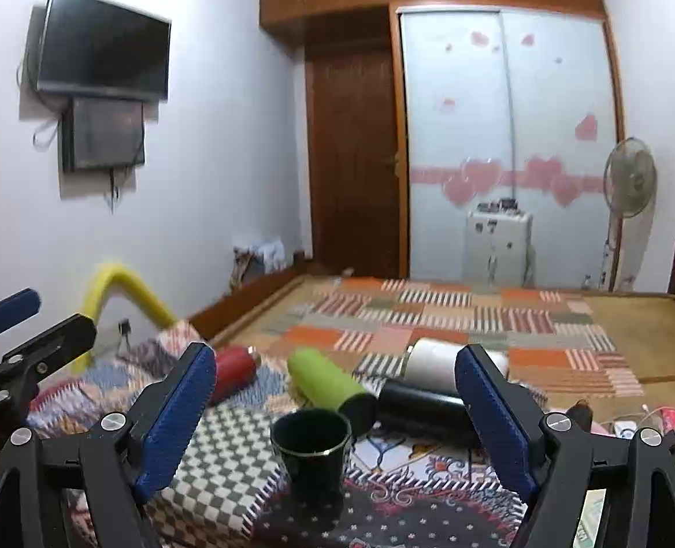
In the depth comparison of the black cylinder at (425, 410) and point (311, 55), the closer one is the black cylinder at (425, 410).
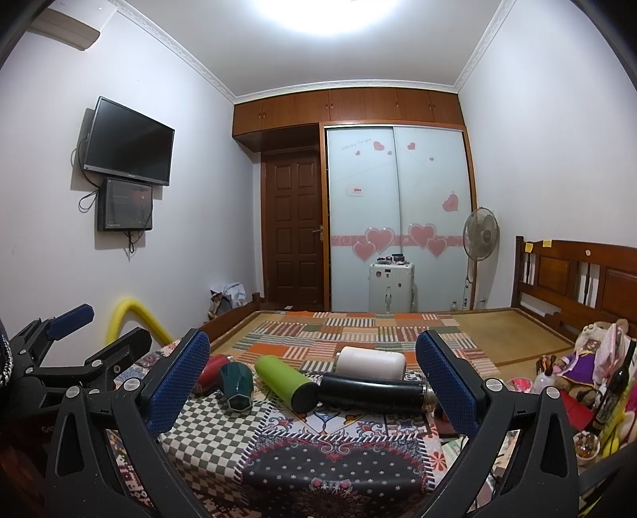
In the depth comparison of the black flask at (370, 393) and point (317, 298), the closer one is the black flask at (370, 393).
